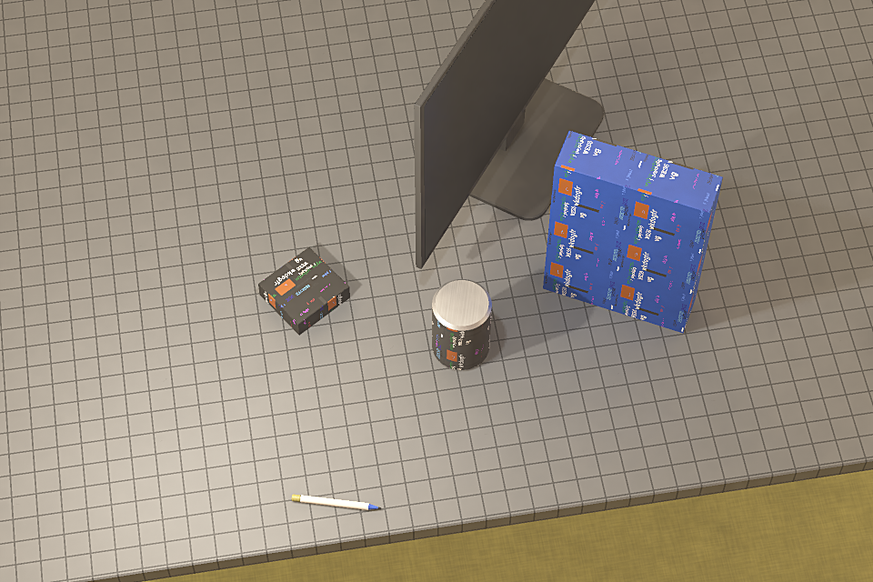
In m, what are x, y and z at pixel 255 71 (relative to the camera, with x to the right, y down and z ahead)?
(-0.252, -0.307, 2.745)

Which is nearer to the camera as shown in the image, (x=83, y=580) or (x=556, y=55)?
(x=83, y=580)

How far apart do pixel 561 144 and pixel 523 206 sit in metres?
0.12

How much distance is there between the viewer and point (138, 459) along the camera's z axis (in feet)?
7.99

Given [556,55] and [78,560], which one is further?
[556,55]

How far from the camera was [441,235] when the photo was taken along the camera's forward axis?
8.243 feet

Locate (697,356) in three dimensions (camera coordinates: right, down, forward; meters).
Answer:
(0.334, 0.084, 2.513)

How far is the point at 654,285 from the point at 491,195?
0.943 feet

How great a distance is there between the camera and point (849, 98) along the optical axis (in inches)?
107.24

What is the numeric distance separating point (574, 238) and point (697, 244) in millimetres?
167

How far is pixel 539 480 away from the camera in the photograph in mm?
2423

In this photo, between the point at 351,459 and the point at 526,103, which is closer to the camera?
the point at 351,459

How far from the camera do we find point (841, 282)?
8.435 feet

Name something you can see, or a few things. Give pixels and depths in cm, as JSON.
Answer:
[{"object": "pen", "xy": [333, 502], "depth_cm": 239.8}]

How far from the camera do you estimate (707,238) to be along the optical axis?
7.893 feet

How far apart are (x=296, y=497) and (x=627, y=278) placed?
495 mm

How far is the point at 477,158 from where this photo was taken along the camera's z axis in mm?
2511

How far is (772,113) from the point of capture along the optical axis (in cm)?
271.1
